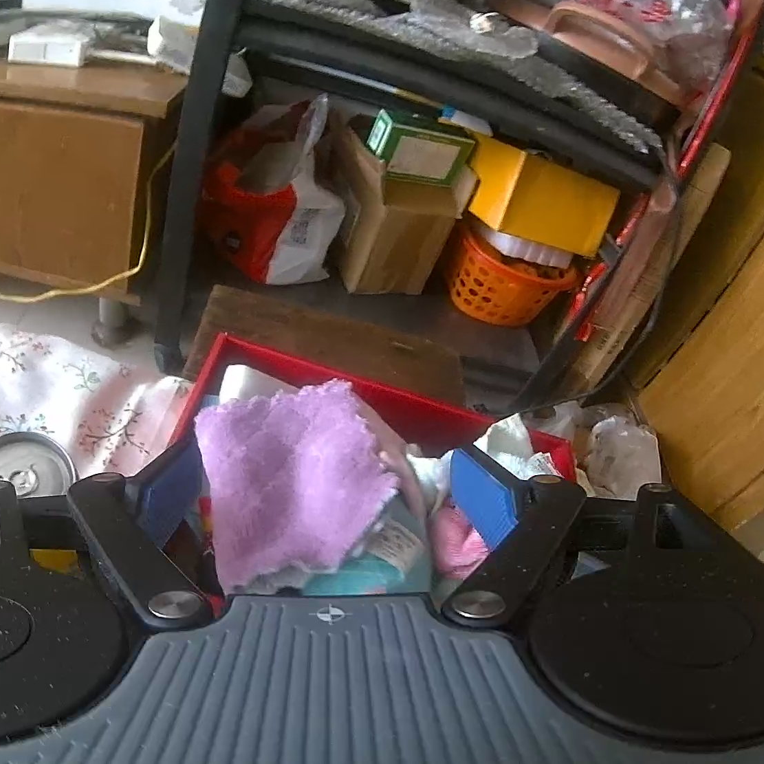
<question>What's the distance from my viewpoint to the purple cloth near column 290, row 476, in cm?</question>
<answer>approx. 26.8 centimeters</answer>
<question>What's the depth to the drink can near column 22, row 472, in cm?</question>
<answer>approx. 19.2 centimeters</answer>
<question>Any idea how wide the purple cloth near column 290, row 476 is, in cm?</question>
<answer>approx. 9.2 centimeters</answer>
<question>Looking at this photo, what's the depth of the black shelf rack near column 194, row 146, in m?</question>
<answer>approx. 0.498 meters</answer>
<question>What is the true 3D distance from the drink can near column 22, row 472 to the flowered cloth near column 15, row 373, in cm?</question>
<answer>approx. 18.2 centimeters</answer>
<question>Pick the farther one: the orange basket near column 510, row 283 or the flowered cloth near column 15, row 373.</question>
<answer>the orange basket</answer>
